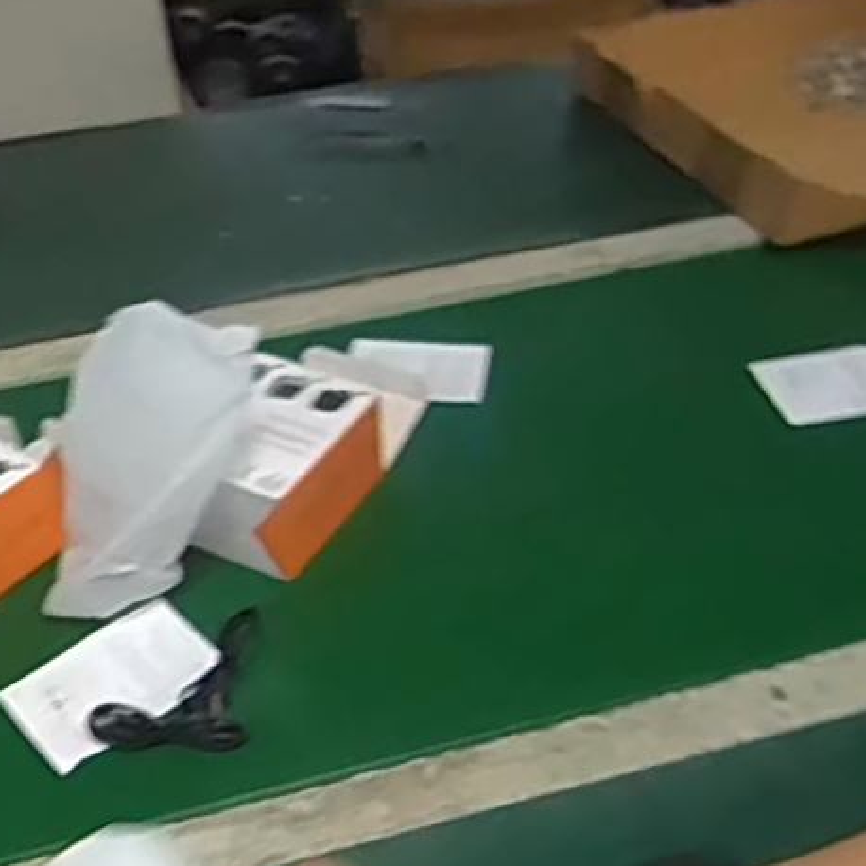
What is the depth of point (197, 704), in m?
0.565
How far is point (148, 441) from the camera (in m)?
0.551
